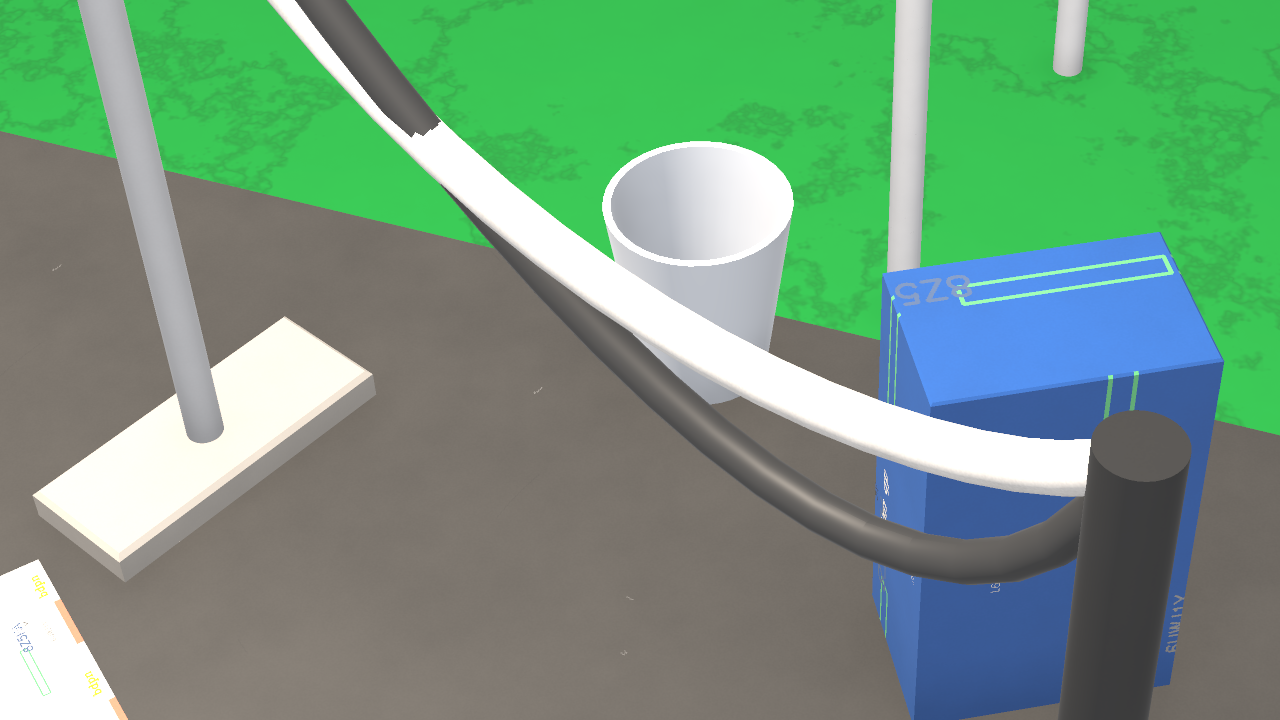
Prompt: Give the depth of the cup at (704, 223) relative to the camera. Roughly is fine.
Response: Depth: 942 millimeters.

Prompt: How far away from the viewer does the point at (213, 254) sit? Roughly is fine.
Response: It's roughly 1013 millimeters from the lens.

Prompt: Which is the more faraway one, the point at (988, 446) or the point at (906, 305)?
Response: The point at (906, 305), I'd say.

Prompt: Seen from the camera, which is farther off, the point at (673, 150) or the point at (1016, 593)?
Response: The point at (673, 150) is the farther one.

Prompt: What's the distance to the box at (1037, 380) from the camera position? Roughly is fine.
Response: Roughly 721 millimeters from the viewpoint.

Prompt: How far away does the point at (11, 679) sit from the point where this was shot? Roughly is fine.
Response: 857 millimeters or so.

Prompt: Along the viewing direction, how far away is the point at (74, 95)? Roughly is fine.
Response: 2408 millimeters, roughly.

